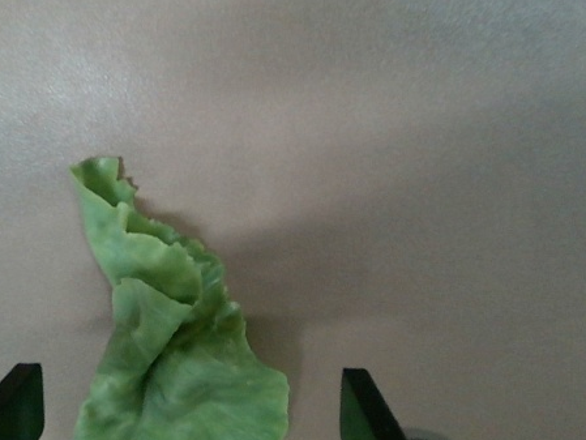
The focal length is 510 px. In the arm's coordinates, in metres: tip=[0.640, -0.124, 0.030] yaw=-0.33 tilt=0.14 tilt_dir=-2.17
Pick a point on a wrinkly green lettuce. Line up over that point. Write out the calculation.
Wrinkly green lettuce: pixel (184, 410)
Spot straight below the gripper: (196, 373)
Error right in the picture ≈ -0.006 m
Error up in the picture ≈ -0.021 m
Picture right, in the arm's axes = (cos(yaw), sin(yaw)) = (cos(-0.33), sin(-0.33)) = (0.946, -0.324)
Picture up, in the arm's axes = (-sin(yaw), cos(yaw)) = (0.324, 0.946)
Move = error right × picture right + error up × picture up = -0.006 × (0.946, -0.324) + (-0.021) × (0.324, 0.946) = (-0.012, -0.018) m
New position = tip + move = (0.640, -0.124) + (-0.012, -0.018) = (0.628, -0.142) m
Length of the move = √((-0.012)² + (-0.018)²) = 0.022 m
Already lined up (within 0.02 m)? 0.022 ≥ 0.02, so no
